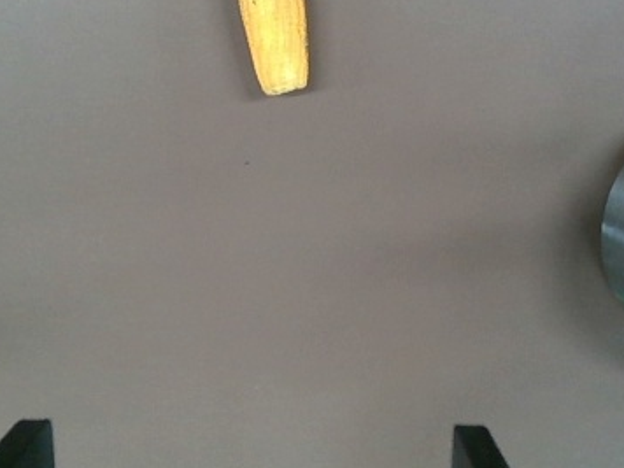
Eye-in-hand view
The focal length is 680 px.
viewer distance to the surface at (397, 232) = 597 mm.
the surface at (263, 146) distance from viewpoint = 567 mm.
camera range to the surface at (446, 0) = 542 mm.
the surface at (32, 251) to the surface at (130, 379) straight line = 145 mm.
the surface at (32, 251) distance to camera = 579 mm.
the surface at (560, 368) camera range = 649 mm.
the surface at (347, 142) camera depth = 571 mm.
